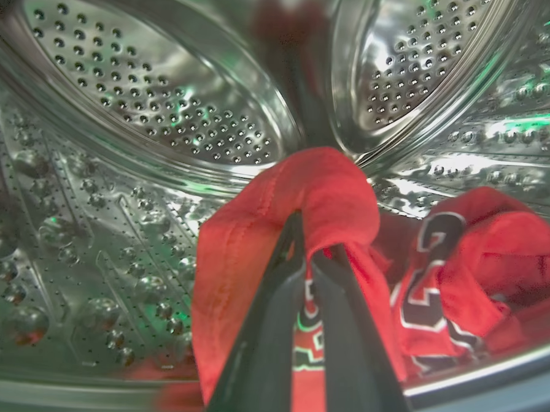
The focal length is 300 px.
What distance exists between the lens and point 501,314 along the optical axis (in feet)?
0.554

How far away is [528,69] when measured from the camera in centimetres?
29.9

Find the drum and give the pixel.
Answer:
[140, 113]

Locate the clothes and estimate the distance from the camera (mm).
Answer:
[477, 254], 181 mm

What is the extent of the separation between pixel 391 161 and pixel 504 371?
30.1 centimetres

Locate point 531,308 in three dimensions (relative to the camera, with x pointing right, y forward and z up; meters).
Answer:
(0.156, 0.165, -0.063)

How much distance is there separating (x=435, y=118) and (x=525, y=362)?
324mm

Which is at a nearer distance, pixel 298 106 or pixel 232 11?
pixel 232 11

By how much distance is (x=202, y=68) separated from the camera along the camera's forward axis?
1.139 ft

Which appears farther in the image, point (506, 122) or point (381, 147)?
point (381, 147)

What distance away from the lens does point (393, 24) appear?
12.52 inches

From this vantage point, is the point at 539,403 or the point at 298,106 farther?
the point at 298,106

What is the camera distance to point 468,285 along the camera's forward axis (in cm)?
17.9

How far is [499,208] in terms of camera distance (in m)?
0.197

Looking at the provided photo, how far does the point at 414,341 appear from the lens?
0.629 feet

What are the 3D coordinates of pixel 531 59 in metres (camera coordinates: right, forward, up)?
(0.285, 0.296, 0.165)

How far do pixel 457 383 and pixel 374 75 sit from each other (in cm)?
32.7

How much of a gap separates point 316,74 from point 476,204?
23.2 centimetres

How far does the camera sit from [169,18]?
1.016 ft
